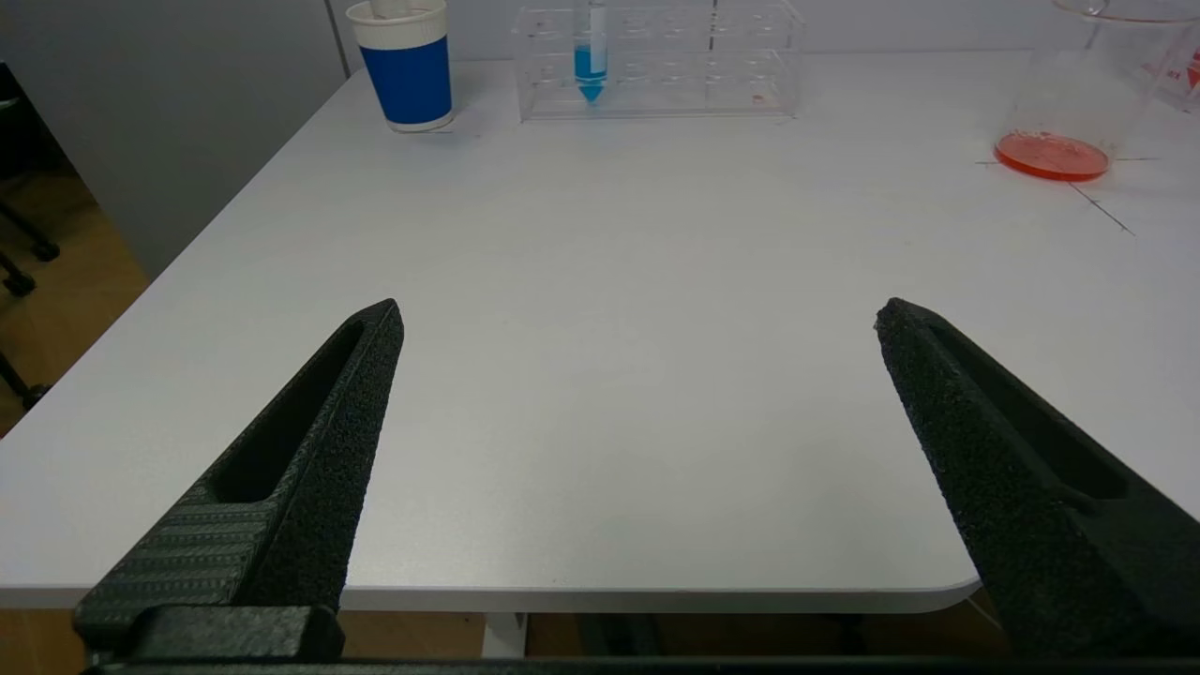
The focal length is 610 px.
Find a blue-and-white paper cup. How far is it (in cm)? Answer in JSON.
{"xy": [401, 43], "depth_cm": 46.9}
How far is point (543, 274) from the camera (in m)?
0.35
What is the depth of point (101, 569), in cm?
22.6
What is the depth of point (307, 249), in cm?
38.6
